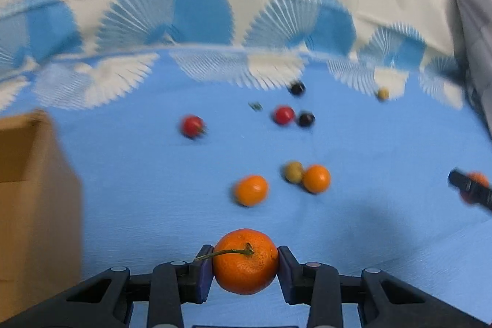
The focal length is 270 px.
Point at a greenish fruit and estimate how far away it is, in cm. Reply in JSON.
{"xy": [293, 172], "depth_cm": 35.4}
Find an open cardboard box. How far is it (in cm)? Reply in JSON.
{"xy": [13, 198], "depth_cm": 24.5}
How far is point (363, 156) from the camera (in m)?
0.410
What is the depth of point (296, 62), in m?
0.523
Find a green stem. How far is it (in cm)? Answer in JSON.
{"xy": [247, 251], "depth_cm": 12.9}
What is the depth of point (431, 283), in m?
0.300
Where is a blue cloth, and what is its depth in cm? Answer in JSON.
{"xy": [383, 161], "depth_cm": 41.3}
